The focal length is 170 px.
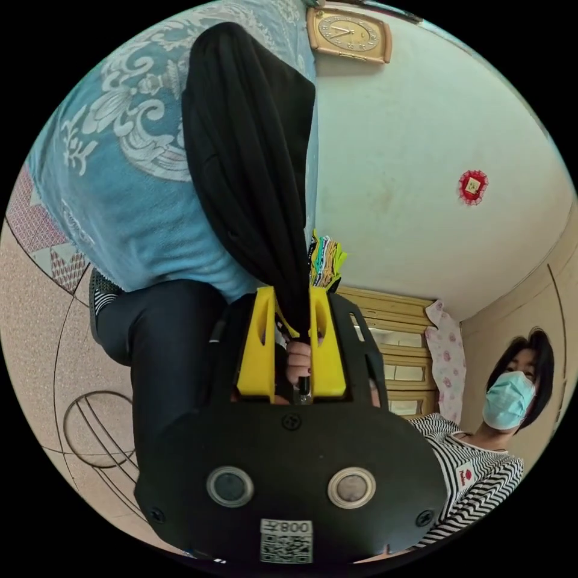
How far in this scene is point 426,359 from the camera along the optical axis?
5.835 feet

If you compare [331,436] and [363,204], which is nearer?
[331,436]

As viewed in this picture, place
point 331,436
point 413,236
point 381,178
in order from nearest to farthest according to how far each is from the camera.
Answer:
point 331,436 < point 381,178 < point 413,236

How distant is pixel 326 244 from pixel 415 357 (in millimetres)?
1907

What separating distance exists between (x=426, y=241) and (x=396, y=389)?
1751 mm

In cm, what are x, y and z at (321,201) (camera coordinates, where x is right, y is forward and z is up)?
(25.9, 130.0, 78.9)

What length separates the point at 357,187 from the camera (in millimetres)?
1083

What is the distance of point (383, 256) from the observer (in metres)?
1.606

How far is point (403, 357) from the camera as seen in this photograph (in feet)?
6.095

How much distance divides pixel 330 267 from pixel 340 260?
0.166m

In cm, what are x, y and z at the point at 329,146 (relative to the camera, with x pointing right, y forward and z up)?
(25.9, 86.2, 100.3)

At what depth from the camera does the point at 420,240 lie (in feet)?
4.079

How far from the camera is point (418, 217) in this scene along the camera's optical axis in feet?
3.528

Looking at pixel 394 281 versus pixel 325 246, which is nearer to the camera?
pixel 325 246

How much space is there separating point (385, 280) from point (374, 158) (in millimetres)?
1448

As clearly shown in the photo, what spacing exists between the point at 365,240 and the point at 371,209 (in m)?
0.364

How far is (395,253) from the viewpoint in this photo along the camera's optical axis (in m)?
1.501

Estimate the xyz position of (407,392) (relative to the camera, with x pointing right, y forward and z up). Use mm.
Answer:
(1507, 1677, -1243)

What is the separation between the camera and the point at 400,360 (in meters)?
1.844

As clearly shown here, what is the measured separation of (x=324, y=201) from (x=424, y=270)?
130.8 cm

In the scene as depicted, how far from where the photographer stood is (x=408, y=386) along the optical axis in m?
1.708

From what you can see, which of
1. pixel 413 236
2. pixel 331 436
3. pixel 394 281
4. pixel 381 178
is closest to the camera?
pixel 331 436

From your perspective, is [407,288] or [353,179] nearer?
[353,179]
